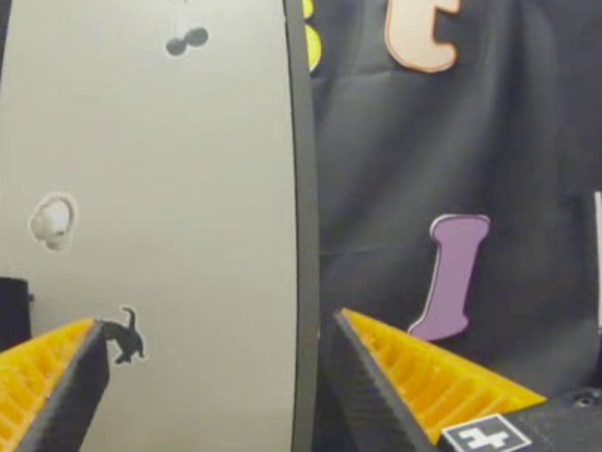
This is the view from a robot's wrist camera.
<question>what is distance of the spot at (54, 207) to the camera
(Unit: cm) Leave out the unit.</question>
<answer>33.8</answer>
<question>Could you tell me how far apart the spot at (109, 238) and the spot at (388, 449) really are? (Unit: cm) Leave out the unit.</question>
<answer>29.5</answer>
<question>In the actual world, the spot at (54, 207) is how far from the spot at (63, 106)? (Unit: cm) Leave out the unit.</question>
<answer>9.5</answer>
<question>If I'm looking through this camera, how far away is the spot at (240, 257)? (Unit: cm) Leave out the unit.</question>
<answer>34.7</answer>
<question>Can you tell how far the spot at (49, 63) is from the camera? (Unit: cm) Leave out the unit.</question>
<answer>33.7</answer>
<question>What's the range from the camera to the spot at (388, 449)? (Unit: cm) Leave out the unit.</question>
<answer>10.2</answer>
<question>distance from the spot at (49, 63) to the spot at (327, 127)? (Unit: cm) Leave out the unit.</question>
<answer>59.0</answer>
